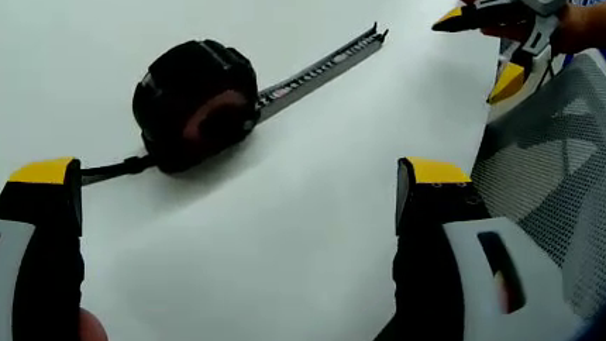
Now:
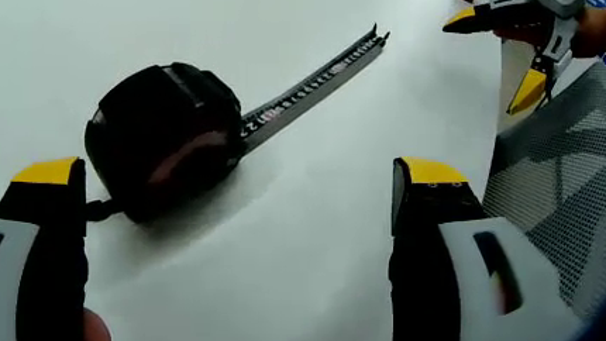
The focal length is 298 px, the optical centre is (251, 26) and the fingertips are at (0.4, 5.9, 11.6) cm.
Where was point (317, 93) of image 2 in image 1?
[321, 78]
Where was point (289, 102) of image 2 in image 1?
[296, 83]
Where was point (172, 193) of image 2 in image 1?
[199, 146]
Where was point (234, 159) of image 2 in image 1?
[250, 123]
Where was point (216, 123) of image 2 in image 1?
[238, 84]
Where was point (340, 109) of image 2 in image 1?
[341, 93]
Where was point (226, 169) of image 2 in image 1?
[243, 133]
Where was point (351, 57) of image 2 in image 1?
[352, 49]
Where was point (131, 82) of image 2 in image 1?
[173, 52]
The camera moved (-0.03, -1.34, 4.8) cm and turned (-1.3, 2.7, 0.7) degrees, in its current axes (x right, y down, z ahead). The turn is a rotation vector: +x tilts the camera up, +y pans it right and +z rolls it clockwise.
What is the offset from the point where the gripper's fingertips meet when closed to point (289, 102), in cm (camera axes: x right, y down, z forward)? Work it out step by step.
In image 1: (296, 83)
Lens distortion: small
Corrected for the turn = (296, 83) rotated by (1.3, -2.7, -0.7) degrees = (282, 75)
Disparity in y = 75 - 102 = -27 px
Pixels from centre = 75 - 26 = 49 px
Depth = (focal length * move down - pixels from centre * move ahead) / disparity = (298 * (-1.34) - 49 * 4.8) / (-27) = (-399.32 - 235.2) / (-27) = -634.52 / (-27) = 23.5 cm
Right of the camera: about 3.1 cm
Down from the camera: about 6.2 cm
From the fingertips = (right, down, depth) - fingertips = (3.1, 6.2, 23.5) - (0.4, 5.9, 11.6) = (2.7, 0.3, 11.9) cm
Would closing now pinch that exact spot? no
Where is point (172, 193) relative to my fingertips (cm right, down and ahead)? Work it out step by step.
In image 1: (199, 146)
Lens distortion: too large to triangulate
Depth: about 13.7 cm
Right of the camera: about -4.2 cm
Down from the camera: about 8.9 cm
From the fingertips = (right, down, depth) - fingertips = (-4.2, 8.9, 13.7) - (0.4, 5.9, 11.6) = (-4.6, 3.0, 2.1) cm
Would closing now pinch that exact spot? no
